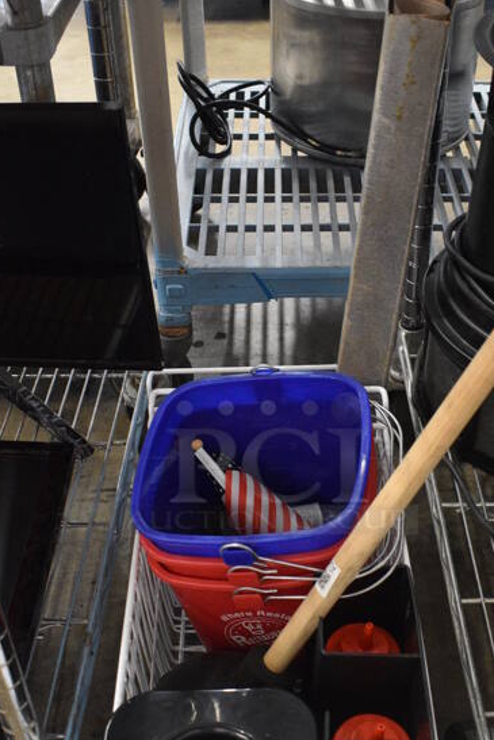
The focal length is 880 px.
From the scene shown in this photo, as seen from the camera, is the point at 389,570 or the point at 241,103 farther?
the point at 241,103

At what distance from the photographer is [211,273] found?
1342mm

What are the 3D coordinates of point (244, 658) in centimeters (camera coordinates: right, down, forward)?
(0, 28, 83)

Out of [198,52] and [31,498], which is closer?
[31,498]

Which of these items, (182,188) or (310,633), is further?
(182,188)

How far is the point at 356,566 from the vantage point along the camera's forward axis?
746mm

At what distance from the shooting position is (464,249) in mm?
1050

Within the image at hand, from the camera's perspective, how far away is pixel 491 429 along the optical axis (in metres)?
1.01

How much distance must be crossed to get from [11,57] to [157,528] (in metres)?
0.48

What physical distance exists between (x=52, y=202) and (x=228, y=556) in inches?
16.0

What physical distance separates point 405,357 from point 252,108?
60 cm

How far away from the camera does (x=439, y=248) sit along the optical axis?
1493mm

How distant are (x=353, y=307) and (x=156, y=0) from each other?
1.62ft

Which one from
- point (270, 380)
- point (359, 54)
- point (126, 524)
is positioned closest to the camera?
point (270, 380)

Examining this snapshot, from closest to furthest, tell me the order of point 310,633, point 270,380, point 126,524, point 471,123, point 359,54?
point 310,633 → point 270,380 → point 126,524 → point 359,54 → point 471,123

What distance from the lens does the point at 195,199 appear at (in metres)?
1.55

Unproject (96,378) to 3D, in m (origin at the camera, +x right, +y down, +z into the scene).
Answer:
(-0.25, 0.01, 1.45)

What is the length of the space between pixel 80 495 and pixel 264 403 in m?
0.42

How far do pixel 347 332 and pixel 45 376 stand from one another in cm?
57

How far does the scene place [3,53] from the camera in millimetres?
841

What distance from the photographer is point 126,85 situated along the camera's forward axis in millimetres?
1523

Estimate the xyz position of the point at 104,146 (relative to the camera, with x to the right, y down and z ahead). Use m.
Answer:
(-0.14, -0.21, 0.88)

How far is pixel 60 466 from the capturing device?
1040 mm
